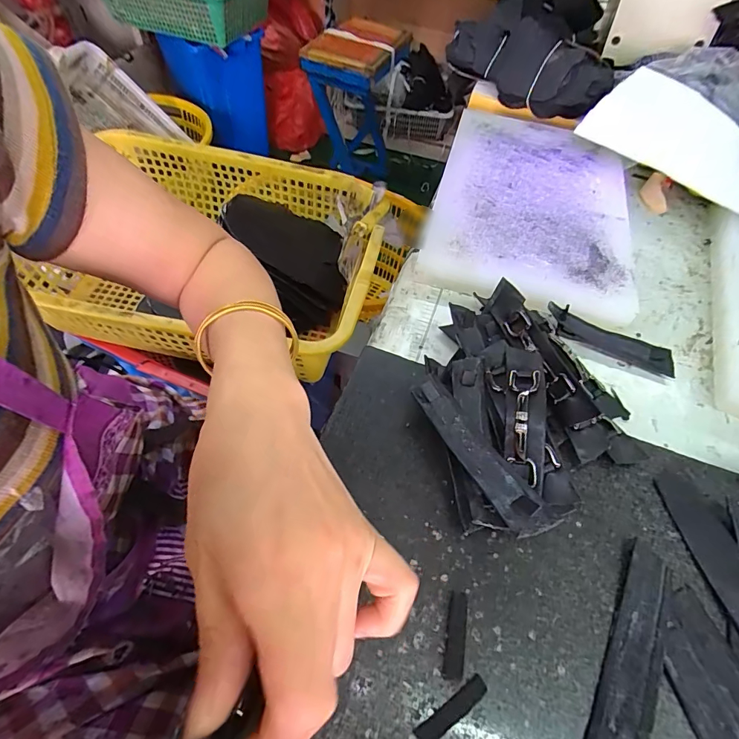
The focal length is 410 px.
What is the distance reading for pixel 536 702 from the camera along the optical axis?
207 millimetres

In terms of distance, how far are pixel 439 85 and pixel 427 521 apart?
6.649 feet

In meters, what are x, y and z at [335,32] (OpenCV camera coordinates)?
(-0.111, -1.108, 1.361)

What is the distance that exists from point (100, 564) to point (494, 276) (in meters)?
0.35

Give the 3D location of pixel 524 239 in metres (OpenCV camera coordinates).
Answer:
(0.149, -0.126, 0.399)

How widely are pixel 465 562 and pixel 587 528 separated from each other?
3.24 inches

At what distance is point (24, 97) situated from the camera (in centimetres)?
17.1

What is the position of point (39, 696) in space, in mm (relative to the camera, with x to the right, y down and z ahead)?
(-224, 223, 281)

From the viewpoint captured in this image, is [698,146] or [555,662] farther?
[698,146]

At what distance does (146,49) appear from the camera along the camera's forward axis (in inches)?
63.74

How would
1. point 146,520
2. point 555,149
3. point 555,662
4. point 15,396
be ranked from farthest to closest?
point 555,149 → point 146,520 → point 555,662 → point 15,396

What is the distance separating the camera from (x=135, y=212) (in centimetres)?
23.0

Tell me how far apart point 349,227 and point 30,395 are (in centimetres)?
44.6

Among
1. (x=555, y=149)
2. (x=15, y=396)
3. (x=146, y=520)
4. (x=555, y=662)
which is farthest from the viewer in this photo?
(x=555, y=149)

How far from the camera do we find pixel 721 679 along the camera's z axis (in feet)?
0.69

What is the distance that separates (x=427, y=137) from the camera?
183.7cm

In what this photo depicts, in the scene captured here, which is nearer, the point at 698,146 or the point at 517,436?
the point at 517,436

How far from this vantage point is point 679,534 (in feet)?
0.84

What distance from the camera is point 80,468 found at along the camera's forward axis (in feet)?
0.74

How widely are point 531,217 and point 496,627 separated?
0.36 m

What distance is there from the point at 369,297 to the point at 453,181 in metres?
0.53

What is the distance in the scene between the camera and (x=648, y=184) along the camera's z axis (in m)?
0.50
